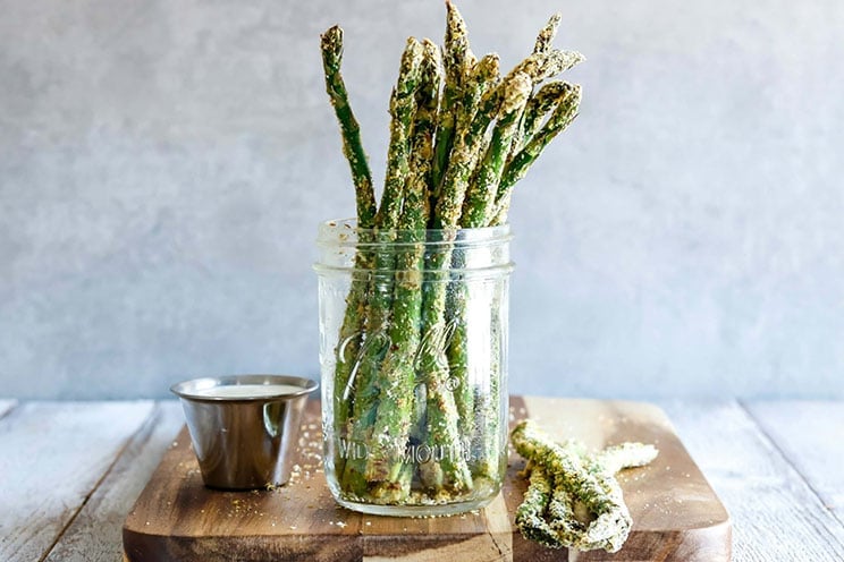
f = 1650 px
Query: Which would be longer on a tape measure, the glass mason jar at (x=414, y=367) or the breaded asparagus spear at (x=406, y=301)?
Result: The breaded asparagus spear.
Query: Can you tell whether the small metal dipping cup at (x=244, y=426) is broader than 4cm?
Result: Yes.
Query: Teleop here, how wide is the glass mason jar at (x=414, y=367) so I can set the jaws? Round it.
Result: Roughly 8cm.
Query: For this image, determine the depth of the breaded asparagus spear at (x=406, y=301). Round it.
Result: Roughly 70cm.
